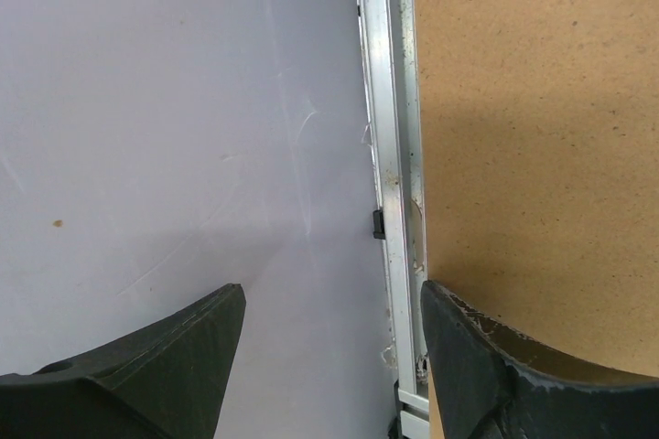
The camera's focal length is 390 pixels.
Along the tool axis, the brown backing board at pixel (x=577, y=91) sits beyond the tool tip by 0.008 m.
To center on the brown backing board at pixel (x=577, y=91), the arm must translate right.
